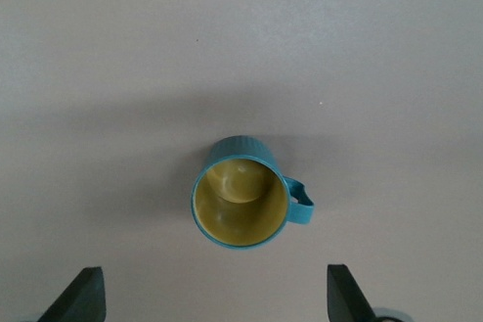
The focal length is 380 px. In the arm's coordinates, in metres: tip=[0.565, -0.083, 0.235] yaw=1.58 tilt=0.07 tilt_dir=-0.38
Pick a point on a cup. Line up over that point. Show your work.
Cup: at (243, 202)
Where the gripper would land: (234, 152)
Gap right in the picture ≈ 0.010 m
Gap up in the picture ≈ -0.054 m
Picture right, in the arm's axes = (cos(yaw), sin(yaw)) = (cos(1.58), sin(1.58)) = (-0.009, 1.000)
Picture up, in the arm's axes = (-sin(yaw), cos(yaw)) = (-1.000, -0.009)
Move = gap right × picture right + gap up × picture up = 0.010 × (-0.009, 1.000) + (-0.054) × (-1.000, -0.009) = (0.054, 0.010) m
Target = tip + move = (0.565, -0.083) + (0.054, 0.010) = (0.619, -0.073) m
Length of the move = √(0.054² + 0.010²) = 0.055 m
Lined up before the move (within 0.02 m)? 0.055 ≥ 0.02, so no
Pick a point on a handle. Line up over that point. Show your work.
Handle: at (300, 210)
Where the gripper would land: (234, 152)
Gap right in the picture ≈ 0.059 m
Gap up in the picture ≈ -0.035 m
Picture right, in the arm's axes = (cos(yaw), sin(yaw)) = (cos(1.58), sin(1.58)) = (-0.009, 1.000)
Picture up, in the arm's axes = (-sin(yaw), cos(yaw)) = (-1.000, -0.009)
Move = gap right × picture right + gap up × picture up = 0.059 × (-0.009, 1.000) + (-0.035) × (-1.000, -0.009) = (0.034, 0.059) m
Target = tip + move = (0.565, -0.083) + (0.034, 0.059) = (0.599, -0.024) m
Length of the move = √(0.034² + 0.059²) = 0.068 m
Lined up before the move (within 0.02 m)? 0.068 ≥ 0.02, so no
